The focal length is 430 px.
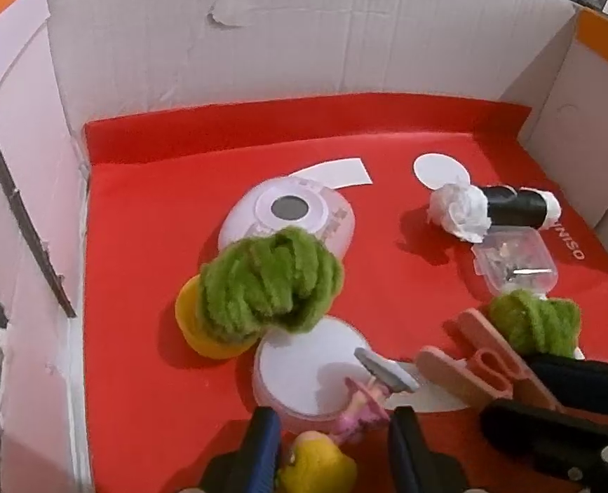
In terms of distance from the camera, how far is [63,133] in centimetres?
16.2

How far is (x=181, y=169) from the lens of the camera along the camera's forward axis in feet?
0.652

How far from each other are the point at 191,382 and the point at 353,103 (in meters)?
0.157

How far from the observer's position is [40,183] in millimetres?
125

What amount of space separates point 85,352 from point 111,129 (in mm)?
104

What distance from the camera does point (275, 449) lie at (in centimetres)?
10.0

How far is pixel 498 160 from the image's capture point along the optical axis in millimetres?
234

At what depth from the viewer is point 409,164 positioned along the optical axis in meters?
0.221

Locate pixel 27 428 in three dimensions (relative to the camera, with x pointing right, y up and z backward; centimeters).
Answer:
(-7.0, -4.2, -8.3)

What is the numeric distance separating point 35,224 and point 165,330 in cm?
5.8

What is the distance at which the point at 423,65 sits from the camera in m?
0.207

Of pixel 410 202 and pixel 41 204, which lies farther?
pixel 410 202

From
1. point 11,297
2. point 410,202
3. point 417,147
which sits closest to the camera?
point 11,297

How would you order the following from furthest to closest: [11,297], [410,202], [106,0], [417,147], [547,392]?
[417,147] → [410,202] → [106,0] → [547,392] → [11,297]

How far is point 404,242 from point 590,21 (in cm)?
17.8

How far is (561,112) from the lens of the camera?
0.223m

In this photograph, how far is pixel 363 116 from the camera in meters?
0.221

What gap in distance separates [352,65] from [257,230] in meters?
0.108

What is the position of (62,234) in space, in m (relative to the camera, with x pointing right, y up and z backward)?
(-0.090, 0.007, -0.141)

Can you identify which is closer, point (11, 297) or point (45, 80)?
point (11, 297)

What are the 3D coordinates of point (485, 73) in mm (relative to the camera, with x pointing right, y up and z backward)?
(101, 102, -216)

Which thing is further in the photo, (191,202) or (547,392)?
(191,202)

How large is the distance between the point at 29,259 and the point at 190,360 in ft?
0.209
